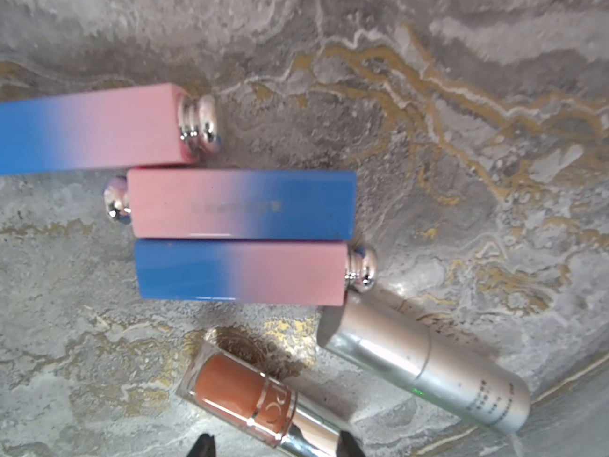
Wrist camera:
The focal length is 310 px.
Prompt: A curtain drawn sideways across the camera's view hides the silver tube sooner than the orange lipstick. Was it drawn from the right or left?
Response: Right.

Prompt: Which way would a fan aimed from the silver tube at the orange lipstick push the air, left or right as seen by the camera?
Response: Left.

